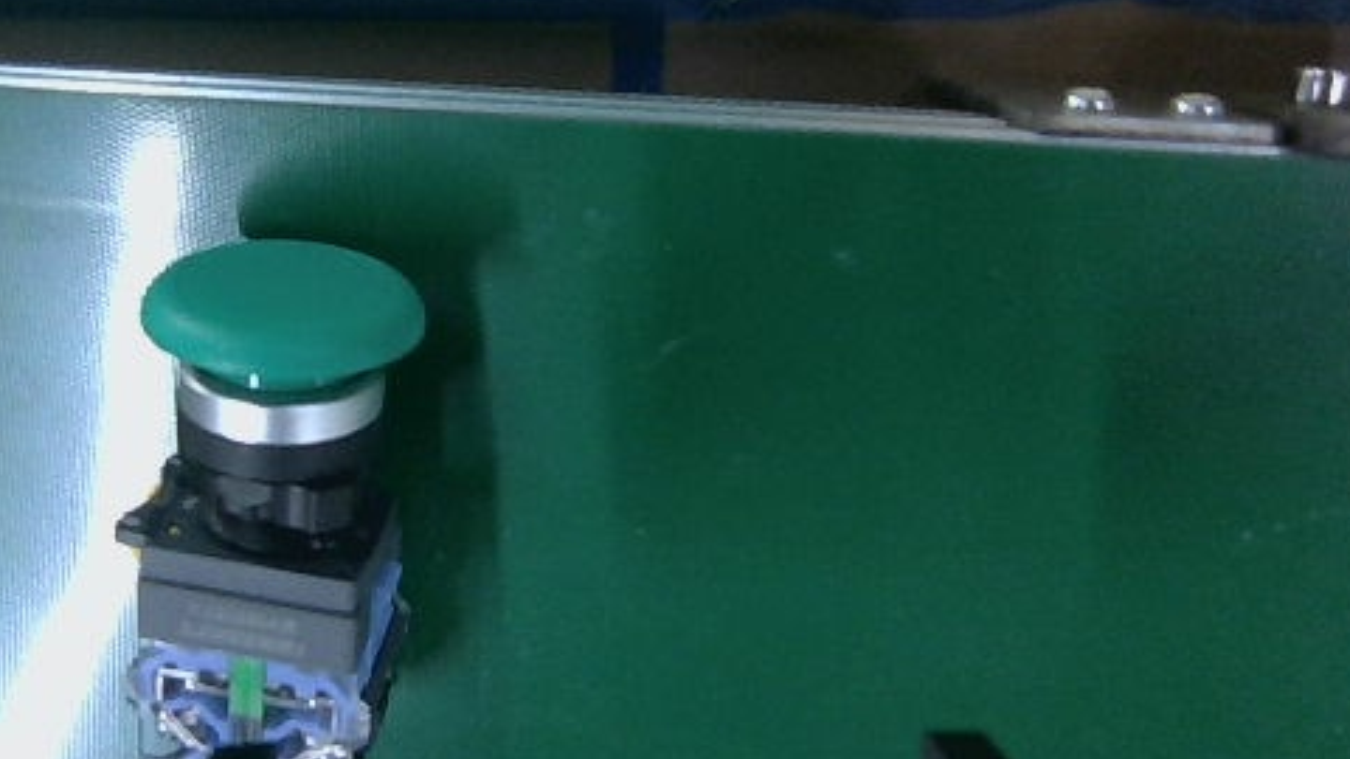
> Pulling the green cap at (262, 316) to centre it in the picture: is the trailing edge its left or right side?
left
> If someone blew on the green cap at (262, 316) from the side facing the middle of the photo, which way would it drift in the image, right or left?
left
